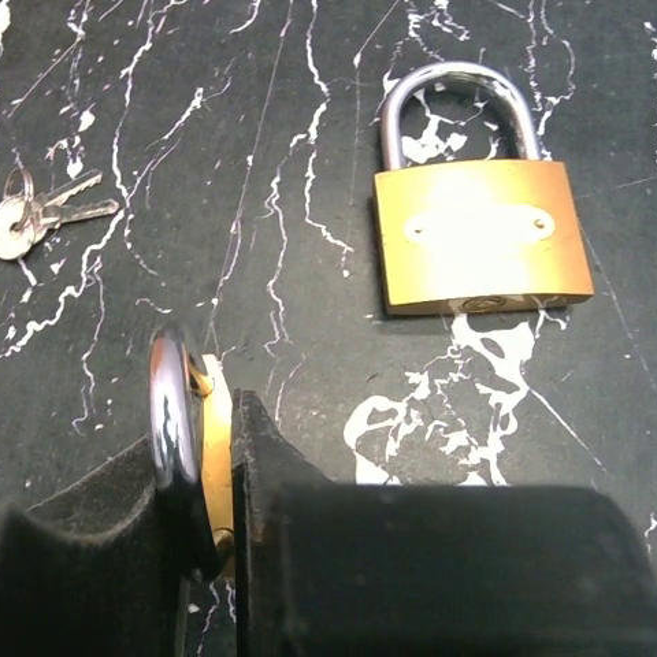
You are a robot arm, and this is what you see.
I need the key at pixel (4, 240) at the brass padlock. Do I move it left or right in the picture? Answer: right
With a forward move of 6 cm, do the fingertips end up short of where they'd be level with the key? Answer: Yes.
